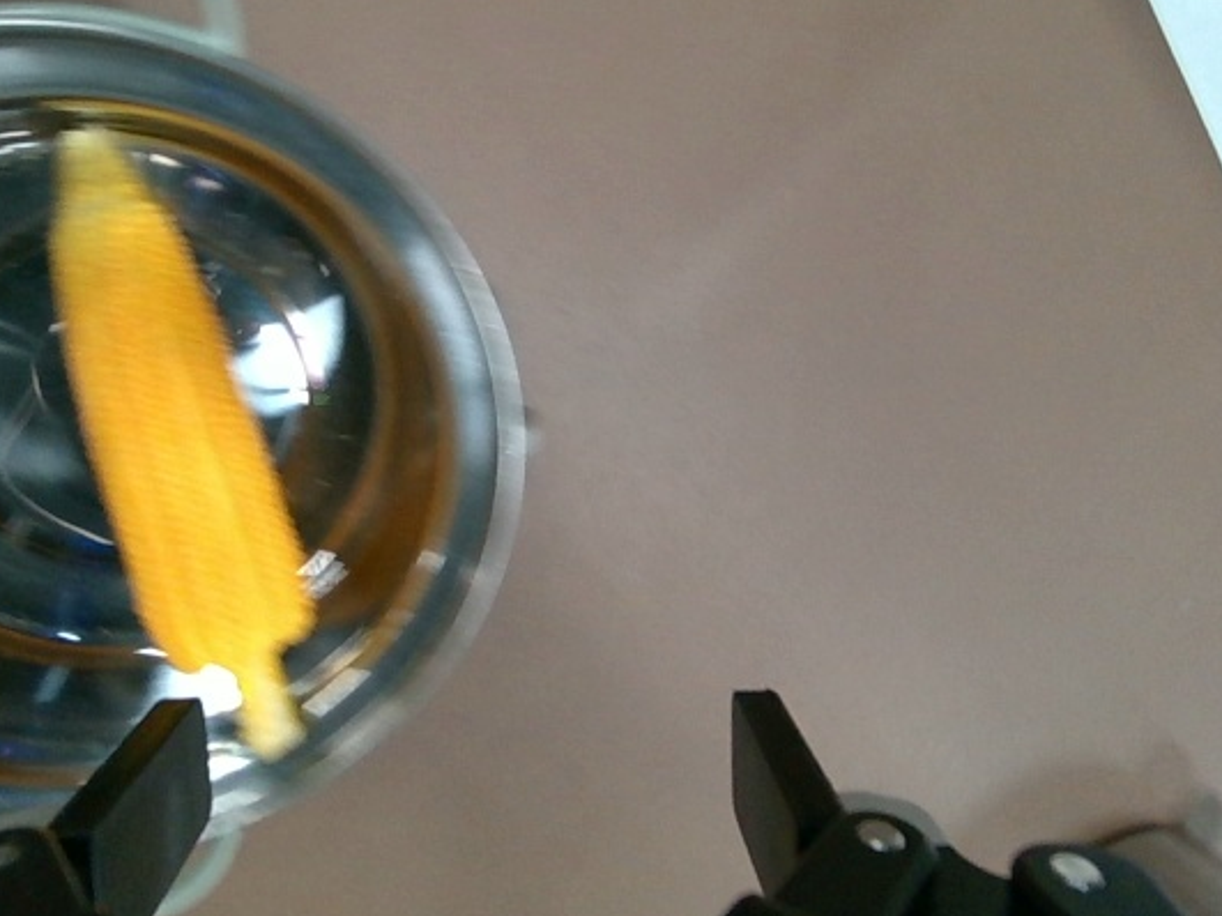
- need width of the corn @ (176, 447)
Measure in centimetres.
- about 4.7 cm
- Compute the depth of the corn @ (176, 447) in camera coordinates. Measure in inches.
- about 10.2 in
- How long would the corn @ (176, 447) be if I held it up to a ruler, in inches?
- about 7.8 in
